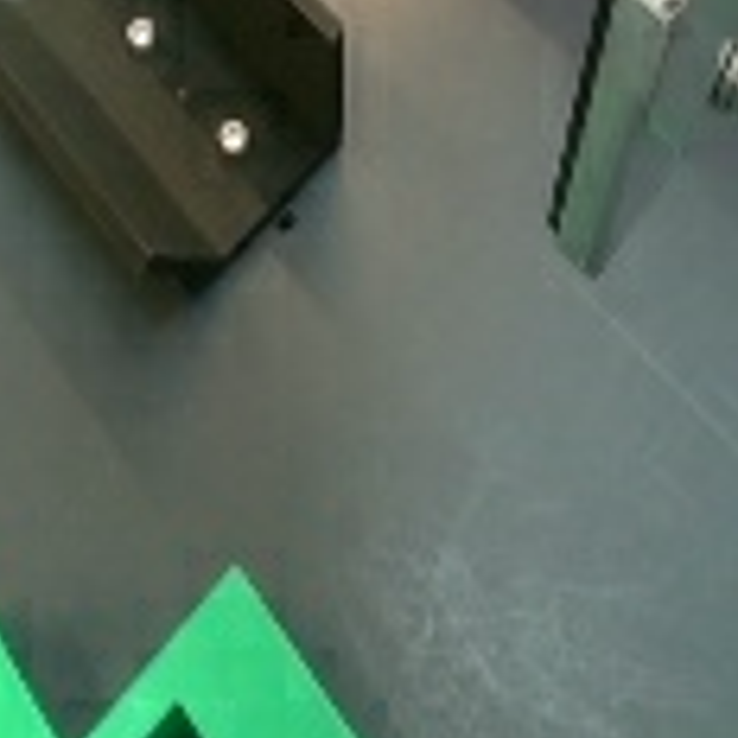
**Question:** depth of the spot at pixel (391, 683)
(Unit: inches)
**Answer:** 11.5 inches

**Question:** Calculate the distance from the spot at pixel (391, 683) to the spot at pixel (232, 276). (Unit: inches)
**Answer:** 4.4 inches

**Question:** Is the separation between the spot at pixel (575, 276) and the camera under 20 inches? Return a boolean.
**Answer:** true

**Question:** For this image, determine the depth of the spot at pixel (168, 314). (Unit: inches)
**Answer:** 13.0 inches

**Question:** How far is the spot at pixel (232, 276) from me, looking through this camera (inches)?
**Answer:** 13.2 inches

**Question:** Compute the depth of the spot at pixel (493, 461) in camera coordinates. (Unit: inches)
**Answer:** 12.5 inches

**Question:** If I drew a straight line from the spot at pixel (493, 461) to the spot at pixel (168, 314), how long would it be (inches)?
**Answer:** 4.4 inches

